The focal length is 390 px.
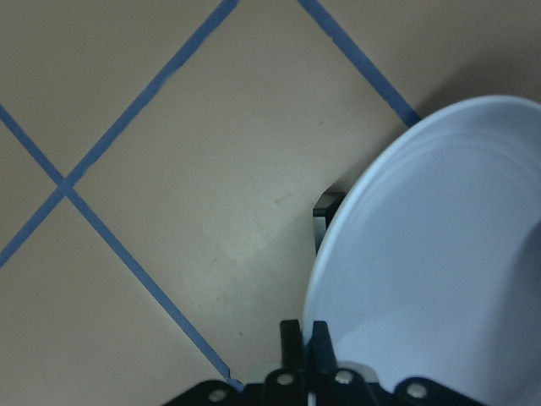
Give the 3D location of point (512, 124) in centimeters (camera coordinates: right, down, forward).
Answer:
(11.8, -3.9, 19.3)

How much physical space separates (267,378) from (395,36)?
0.758 ft

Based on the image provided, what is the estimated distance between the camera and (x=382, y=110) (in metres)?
0.27

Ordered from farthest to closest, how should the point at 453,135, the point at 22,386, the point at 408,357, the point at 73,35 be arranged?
the point at 22,386 → the point at 73,35 → the point at 408,357 → the point at 453,135

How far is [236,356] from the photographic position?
1.041ft

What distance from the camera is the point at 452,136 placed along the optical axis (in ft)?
0.63

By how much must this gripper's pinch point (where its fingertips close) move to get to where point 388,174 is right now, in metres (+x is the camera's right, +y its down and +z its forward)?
(0.043, -0.072, 0.029)

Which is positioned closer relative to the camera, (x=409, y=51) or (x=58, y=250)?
(x=409, y=51)

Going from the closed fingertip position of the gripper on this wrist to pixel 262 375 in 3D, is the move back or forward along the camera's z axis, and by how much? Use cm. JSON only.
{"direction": "back", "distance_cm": 3.6}

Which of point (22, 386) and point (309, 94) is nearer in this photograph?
point (309, 94)

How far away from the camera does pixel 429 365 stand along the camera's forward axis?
21.8 cm

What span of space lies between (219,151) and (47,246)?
6.96 inches

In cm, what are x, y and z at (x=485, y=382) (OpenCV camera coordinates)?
(12.0, 10.1, 22.1)

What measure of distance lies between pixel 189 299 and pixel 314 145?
15.8cm

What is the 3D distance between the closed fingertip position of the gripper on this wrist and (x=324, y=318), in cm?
3.0

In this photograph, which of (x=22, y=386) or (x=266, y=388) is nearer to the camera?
(x=266, y=388)

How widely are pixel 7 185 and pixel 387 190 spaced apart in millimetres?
319

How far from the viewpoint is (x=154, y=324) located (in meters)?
0.33

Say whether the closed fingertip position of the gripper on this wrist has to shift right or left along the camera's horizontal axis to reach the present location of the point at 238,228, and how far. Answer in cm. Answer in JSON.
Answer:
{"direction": "left", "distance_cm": 3.8}

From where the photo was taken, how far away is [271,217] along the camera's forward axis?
29.4 cm

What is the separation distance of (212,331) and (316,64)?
0.22 m

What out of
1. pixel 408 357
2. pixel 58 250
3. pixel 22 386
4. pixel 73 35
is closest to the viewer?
pixel 408 357

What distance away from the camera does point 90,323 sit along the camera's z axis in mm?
341

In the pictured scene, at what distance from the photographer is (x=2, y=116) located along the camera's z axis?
0.33m

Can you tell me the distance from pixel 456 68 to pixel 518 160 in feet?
0.26

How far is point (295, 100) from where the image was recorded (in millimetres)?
278

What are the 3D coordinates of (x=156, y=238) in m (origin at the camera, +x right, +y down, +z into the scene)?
(-0.093, 0.028, 0.316)
